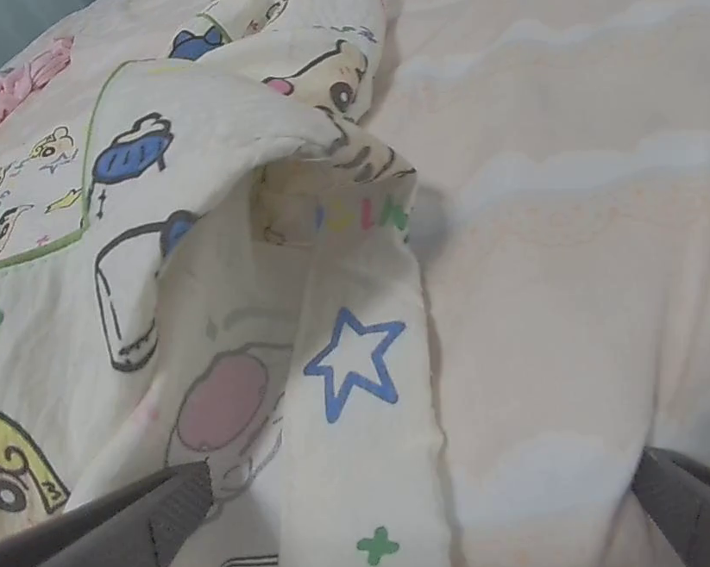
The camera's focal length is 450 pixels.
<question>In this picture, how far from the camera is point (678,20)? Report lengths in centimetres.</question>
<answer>About 13.0 cm</answer>
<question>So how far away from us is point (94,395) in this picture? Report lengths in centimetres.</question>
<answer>About 7.9 cm</answer>
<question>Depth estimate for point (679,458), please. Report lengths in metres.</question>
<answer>About 0.066 m</answer>
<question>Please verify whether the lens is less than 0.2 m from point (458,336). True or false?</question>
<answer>True</answer>
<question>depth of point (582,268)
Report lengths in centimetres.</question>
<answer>About 9.5 cm</answer>
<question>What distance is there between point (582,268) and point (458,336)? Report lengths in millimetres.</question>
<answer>About 33 mm</answer>
